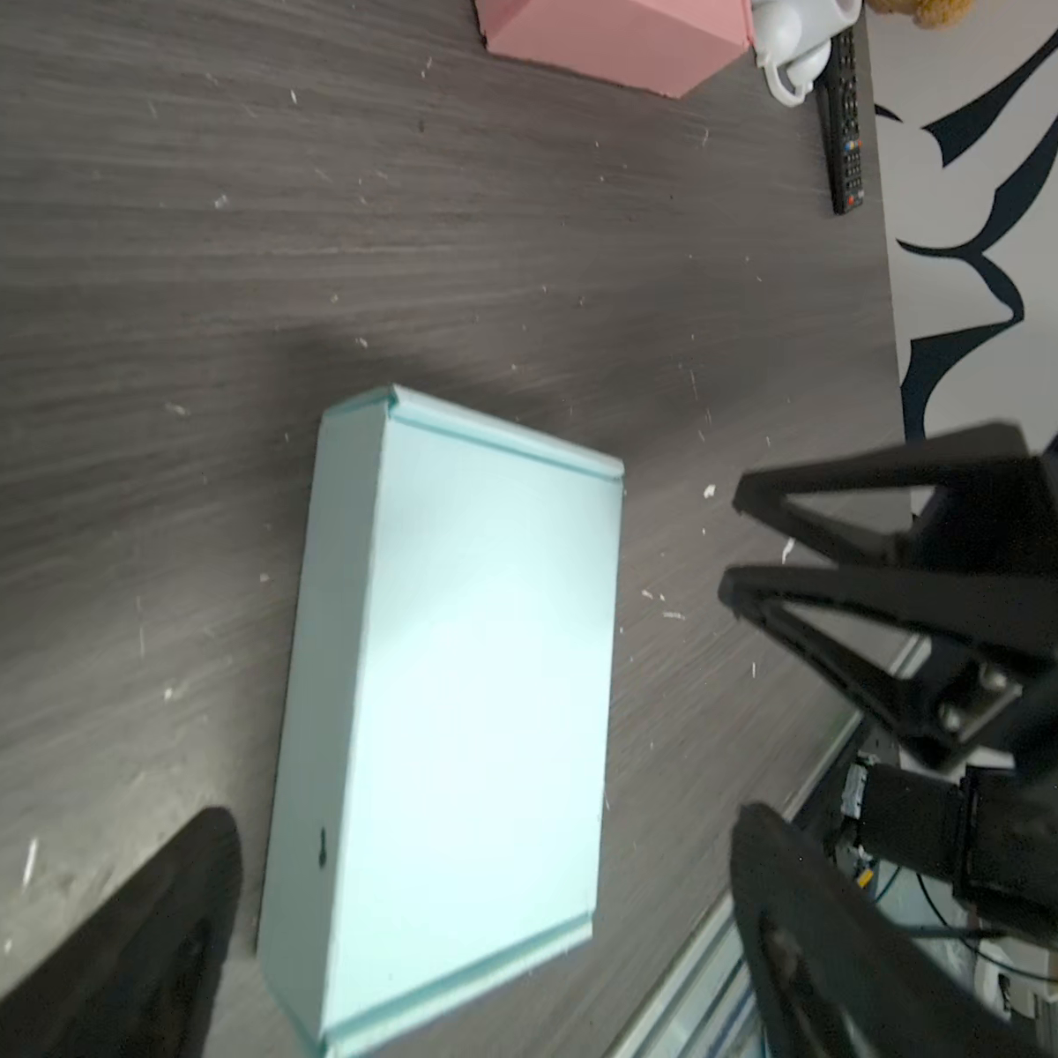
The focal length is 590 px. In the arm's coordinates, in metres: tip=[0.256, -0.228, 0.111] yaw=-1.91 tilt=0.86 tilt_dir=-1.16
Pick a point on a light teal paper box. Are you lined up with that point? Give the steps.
Light teal paper box: at (431, 883)
Spot straight below the gripper: (252, 720)
Offset right in the image ~ 0.032 m
Offset up in the image ~ -0.036 m
Image right, in the arm's axes = (cos(yaw), sin(yaw)) = (cos(-1.91), sin(-1.91)) = (-0.333, -0.943)
Image up, in the arm's axes = (-sin(yaw), cos(yaw)) = (0.943, -0.333)
Move = offset right * image right + offset up * image up = 0.032 * (-0.333, -0.943) + (-0.036) * (0.943, -0.333) = (-0.045, -0.018) m
Goal = tip + move = (0.256, -0.228) + (-0.045, -0.018) = (0.211, -0.246) m
Distance to move = sqrt((-0.045)**2 + (-0.018)**2) = 0.048 m
Lined up (within 0.02 m)? 0.048 >= 0.02, so no
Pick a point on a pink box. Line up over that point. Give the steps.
Pink box: at (654, 46)
Spot straight below the gripper: (252, 720)
Offset right in the image ~ 0.160 m
Offset up in the image ~ 0.255 m
Image right, in the arm's axes = (cos(yaw), sin(yaw)) = (cos(-1.91), sin(-1.91)) = (-0.333, -0.943)
Image up, in the arm's axes = (-sin(yaw), cos(yaw)) = (0.943, -0.333)
Move = offset right * image right + offset up * image up = 0.160 * (-0.333, -0.943) + 0.255 * (0.943, -0.333) = (0.187, -0.236) m
Goal = tip + move = (0.256, -0.228) + (0.187, -0.236) = (0.443, -0.464) m
Distance to move = sqrt(0.187**2 + (-0.236)**2) = 0.301 m
Already lined up (within 0.02 m)? 0.301 >= 0.02, so no
